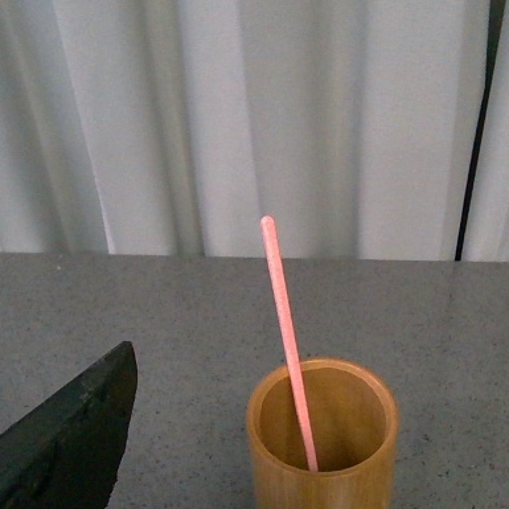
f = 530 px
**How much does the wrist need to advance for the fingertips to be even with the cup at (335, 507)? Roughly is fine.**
3 in.

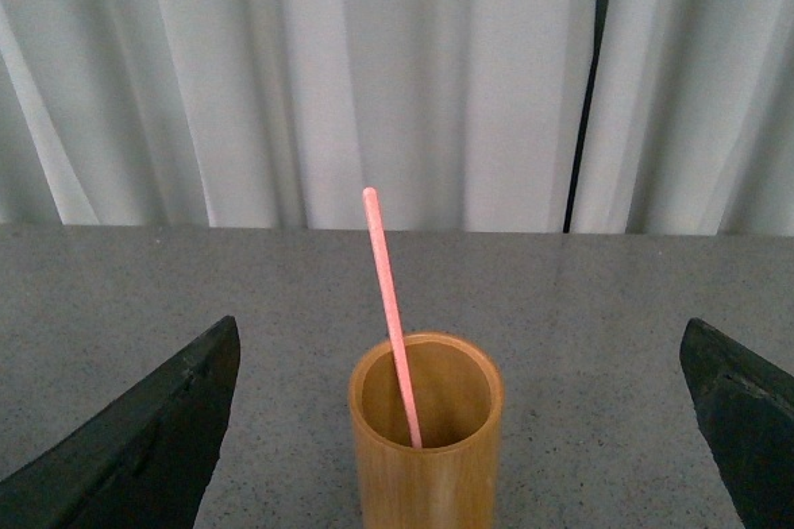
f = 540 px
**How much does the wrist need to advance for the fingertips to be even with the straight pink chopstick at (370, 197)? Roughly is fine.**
7 in.

